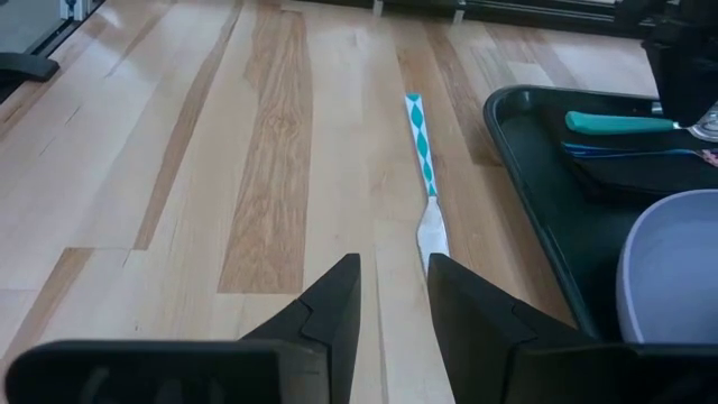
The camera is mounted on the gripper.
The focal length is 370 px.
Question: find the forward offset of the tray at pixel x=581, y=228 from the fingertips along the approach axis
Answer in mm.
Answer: 140 mm

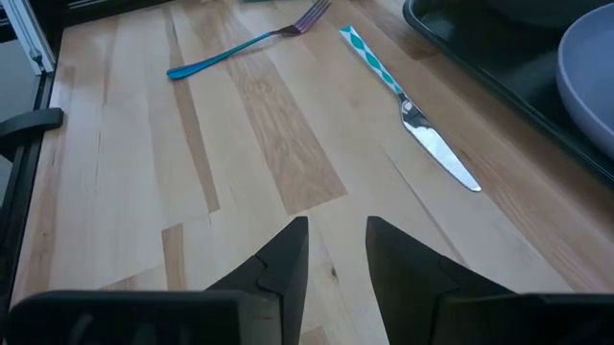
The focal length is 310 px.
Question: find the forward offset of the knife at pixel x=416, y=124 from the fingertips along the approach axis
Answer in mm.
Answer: 160 mm

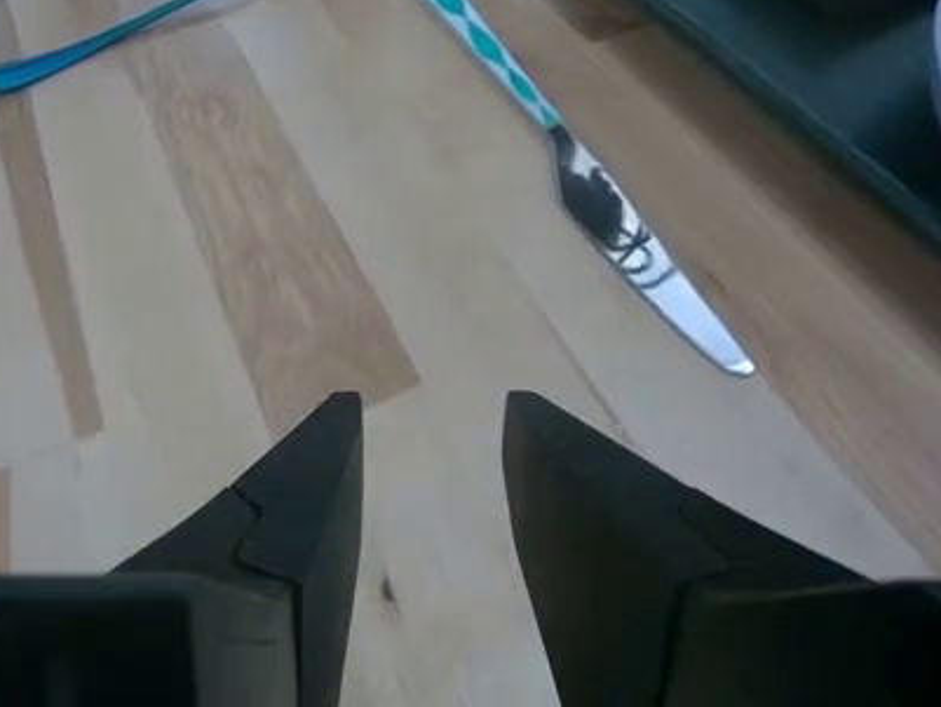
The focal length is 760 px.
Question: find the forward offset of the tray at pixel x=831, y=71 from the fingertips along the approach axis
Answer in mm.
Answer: 199 mm

